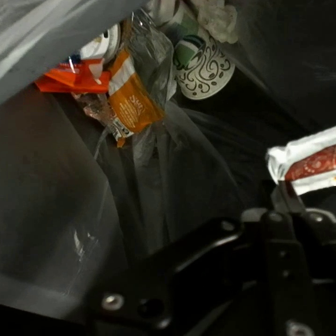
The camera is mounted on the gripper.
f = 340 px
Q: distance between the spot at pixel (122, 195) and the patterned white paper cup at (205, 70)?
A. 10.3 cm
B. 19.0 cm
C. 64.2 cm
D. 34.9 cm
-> B
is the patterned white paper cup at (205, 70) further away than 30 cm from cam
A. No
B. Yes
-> B
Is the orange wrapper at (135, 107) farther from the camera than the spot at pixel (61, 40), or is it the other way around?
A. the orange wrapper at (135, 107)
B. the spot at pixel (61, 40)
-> A
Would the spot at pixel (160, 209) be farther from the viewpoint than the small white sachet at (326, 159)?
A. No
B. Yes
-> B
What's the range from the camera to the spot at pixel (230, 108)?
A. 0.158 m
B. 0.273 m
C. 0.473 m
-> C
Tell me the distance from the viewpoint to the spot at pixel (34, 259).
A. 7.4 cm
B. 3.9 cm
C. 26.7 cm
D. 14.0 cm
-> C
